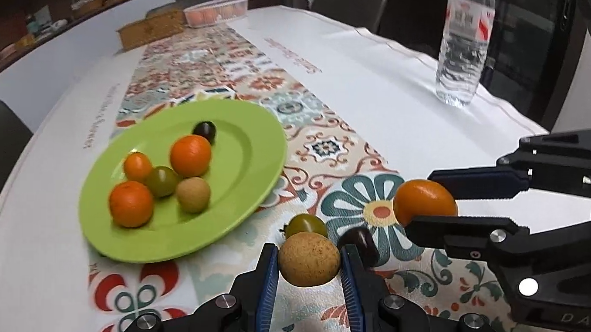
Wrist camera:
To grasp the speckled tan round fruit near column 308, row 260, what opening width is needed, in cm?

2.7

